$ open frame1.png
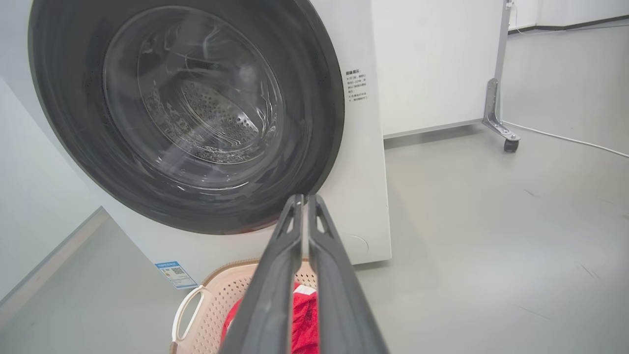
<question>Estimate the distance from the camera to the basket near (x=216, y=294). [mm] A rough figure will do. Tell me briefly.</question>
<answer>It's about 522 mm away.</answer>
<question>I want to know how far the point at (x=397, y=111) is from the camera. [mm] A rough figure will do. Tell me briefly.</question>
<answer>I'd estimate 997 mm.</answer>
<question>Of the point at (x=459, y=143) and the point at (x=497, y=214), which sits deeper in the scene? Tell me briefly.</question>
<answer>The point at (x=459, y=143), I'd say.</answer>
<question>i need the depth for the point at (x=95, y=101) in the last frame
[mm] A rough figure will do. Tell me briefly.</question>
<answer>I'd estimate 387 mm.</answer>
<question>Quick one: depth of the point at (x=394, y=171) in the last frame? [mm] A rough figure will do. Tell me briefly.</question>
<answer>Looks like 987 mm.</answer>
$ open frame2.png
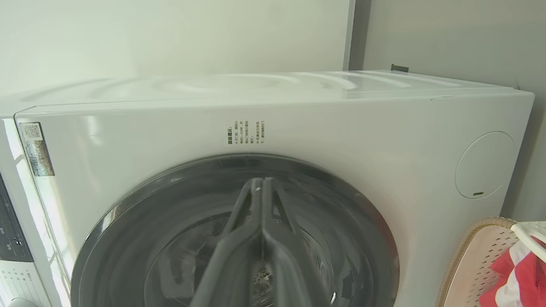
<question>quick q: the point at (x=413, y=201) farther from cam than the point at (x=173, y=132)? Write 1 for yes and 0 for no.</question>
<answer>1</answer>
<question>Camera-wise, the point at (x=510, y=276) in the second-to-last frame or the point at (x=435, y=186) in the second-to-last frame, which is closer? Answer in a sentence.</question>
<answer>The point at (x=510, y=276) in the second-to-last frame is nearer the lens.</answer>
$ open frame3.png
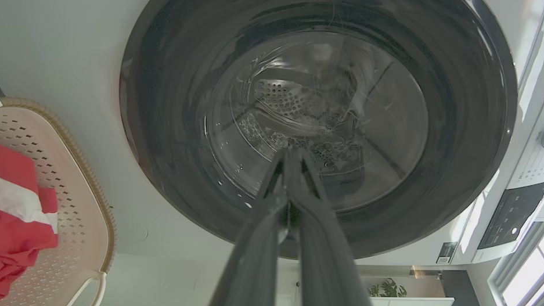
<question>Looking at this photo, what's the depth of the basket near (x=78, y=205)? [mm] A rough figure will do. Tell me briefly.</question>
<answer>Estimated at 437 mm.</answer>
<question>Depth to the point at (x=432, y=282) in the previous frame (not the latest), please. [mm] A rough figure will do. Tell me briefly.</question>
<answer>Approximately 482 mm.</answer>
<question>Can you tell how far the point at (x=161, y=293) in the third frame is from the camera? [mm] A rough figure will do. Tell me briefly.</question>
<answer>Estimated at 917 mm.</answer>
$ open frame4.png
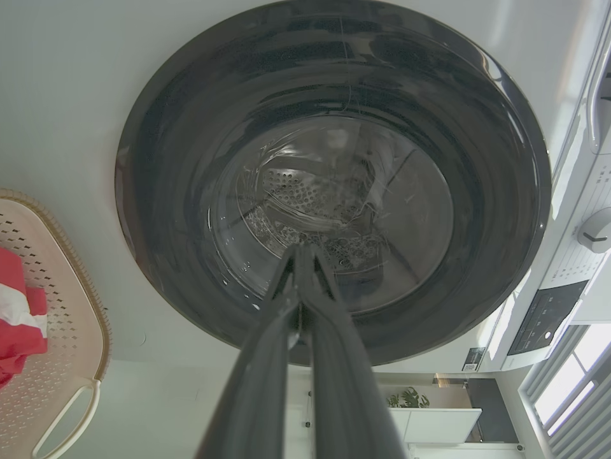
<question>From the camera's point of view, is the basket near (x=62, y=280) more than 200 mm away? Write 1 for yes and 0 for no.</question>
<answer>1</answer>
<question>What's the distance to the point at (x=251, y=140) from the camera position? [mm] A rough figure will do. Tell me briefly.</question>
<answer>Looks like 338 mm.</answer>
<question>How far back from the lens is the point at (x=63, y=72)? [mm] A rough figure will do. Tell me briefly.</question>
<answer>301 mm or so.</answer>
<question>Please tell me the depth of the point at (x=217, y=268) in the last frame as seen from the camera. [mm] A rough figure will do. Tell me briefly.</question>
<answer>About 425 mm from the camera.</answer>
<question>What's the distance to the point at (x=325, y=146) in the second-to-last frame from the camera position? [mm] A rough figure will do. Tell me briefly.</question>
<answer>It's 429 mm away.</answer>
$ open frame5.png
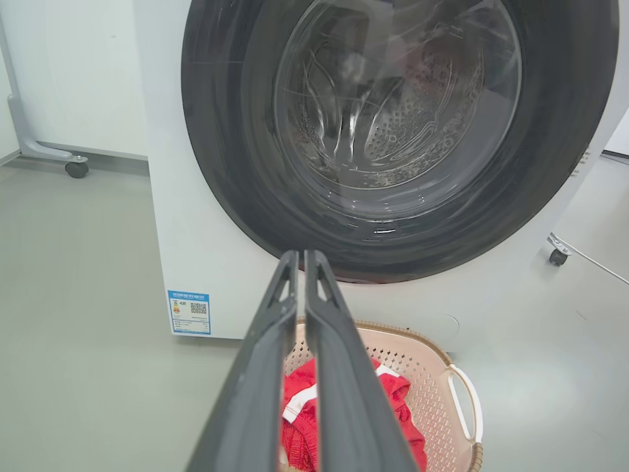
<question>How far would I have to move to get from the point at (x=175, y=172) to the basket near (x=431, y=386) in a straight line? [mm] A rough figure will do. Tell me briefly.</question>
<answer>Looks like 501 mm.</answer>
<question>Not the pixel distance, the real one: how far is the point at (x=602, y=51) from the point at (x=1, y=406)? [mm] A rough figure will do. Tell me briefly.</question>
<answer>Around 922 mm.</answer>
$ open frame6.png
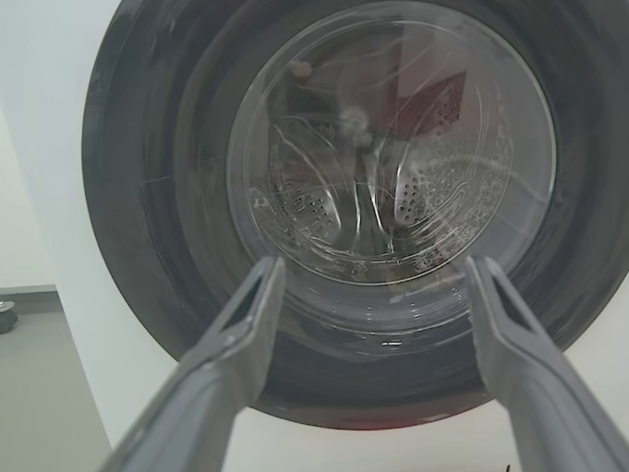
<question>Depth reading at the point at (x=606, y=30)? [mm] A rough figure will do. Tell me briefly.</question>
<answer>Maybe 328 mm.</answer>
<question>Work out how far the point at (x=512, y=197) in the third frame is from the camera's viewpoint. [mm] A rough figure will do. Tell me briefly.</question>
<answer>I'd say 418 mm.</answer>
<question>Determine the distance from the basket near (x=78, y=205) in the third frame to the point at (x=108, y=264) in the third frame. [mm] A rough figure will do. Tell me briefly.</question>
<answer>About 102 mm, straight-line.</answer>
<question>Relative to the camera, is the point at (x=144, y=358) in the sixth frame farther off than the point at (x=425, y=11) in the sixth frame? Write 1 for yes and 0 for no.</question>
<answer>1</answer>
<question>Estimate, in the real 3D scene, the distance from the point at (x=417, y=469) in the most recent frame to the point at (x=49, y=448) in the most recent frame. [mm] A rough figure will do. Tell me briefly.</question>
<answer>My estimate is 612 mm.</answer>
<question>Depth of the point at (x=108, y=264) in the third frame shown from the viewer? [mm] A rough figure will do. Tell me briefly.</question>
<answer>Depth: 446 mm.</answer>
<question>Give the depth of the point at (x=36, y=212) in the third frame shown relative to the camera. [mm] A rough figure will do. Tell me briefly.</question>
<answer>Maybe 396 mm.</answer>
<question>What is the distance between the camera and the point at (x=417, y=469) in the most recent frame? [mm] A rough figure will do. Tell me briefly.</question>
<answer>Close to 512 mm.</answer>
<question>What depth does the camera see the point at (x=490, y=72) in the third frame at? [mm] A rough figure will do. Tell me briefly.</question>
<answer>That's 267 mm.</answer>
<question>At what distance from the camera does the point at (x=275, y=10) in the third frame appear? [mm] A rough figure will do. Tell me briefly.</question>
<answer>292 mm from the camera.</answer>
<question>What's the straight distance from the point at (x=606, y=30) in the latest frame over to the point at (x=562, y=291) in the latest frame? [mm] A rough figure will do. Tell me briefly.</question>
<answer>240 mm or so.</answer>
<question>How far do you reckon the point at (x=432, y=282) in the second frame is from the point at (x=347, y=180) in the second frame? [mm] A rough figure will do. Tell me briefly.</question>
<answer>The distance is about 260 mm.</answer>
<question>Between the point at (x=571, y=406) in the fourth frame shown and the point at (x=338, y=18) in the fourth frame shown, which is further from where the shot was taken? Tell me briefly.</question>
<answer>It's the point at (x=571, y=406) in the fourth frame shown.</answer>
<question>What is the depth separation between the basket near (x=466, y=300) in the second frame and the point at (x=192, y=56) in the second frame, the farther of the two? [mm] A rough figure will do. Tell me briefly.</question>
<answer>It's 483 mm deeper.</answer>
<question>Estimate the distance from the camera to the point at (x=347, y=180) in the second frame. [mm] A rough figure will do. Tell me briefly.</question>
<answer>Close to 412 mm.</answer>
